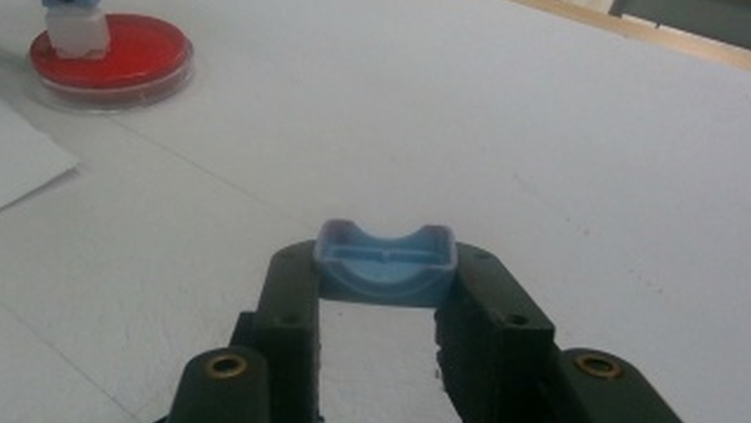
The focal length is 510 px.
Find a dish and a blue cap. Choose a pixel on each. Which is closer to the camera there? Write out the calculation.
Dish: at (113, 55), depth ≈ 25.1 cm
Blue cap: at (383, 262), depth ≈ 8.2 cm
Comparison: 8.2 < 25.1
Closer to the camera: blue cap
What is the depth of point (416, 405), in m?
0.150
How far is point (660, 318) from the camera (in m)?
0.181
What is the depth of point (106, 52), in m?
0.251
